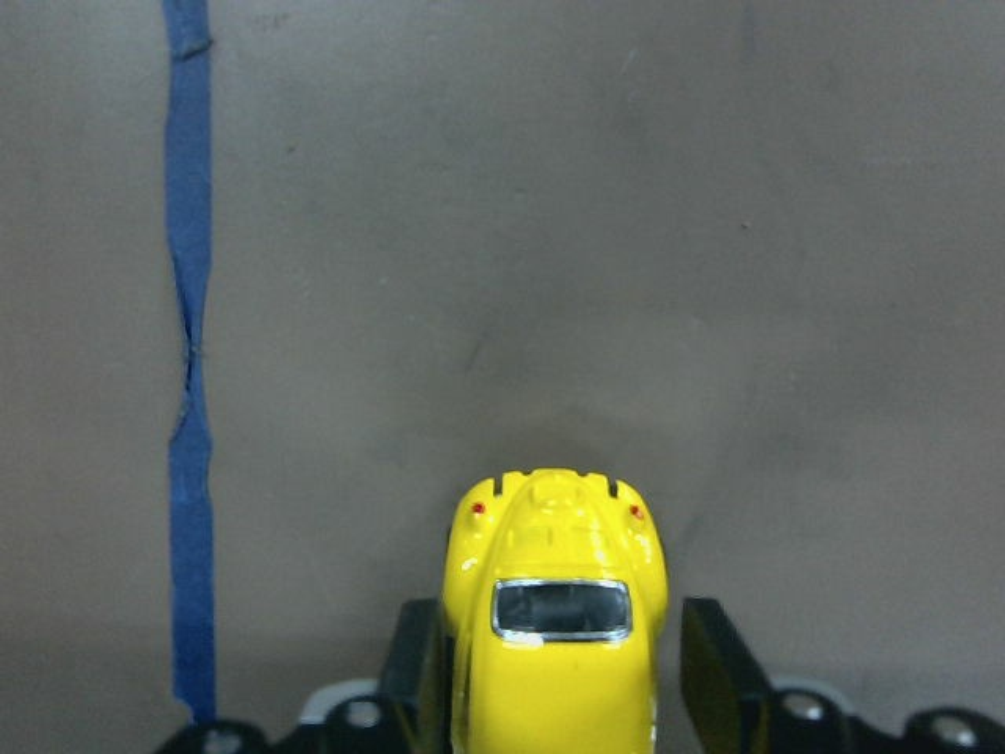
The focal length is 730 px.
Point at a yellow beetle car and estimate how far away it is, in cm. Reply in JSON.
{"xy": [556, 569], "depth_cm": 14.2}
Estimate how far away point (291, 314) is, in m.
0.16
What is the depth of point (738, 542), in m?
0.17
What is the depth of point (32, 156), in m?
0.16
